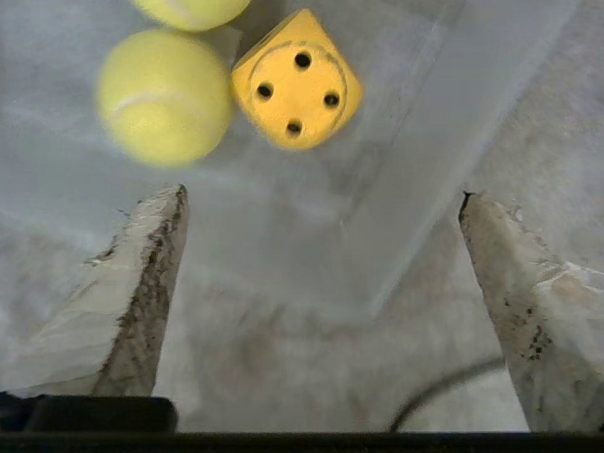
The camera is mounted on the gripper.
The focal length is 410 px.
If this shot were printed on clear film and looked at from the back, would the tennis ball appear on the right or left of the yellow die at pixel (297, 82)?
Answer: Right.
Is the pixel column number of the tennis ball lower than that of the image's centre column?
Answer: Yes.
